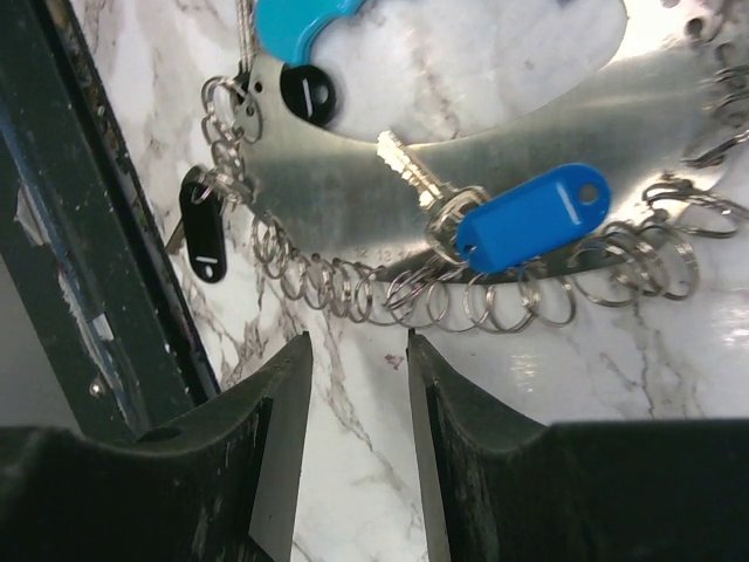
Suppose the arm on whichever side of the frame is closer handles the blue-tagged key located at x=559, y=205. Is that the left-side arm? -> No
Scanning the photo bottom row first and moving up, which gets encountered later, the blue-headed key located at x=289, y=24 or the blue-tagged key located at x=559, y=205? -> The blue-headed key
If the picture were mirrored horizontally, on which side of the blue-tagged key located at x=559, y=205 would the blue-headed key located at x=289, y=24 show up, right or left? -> Right
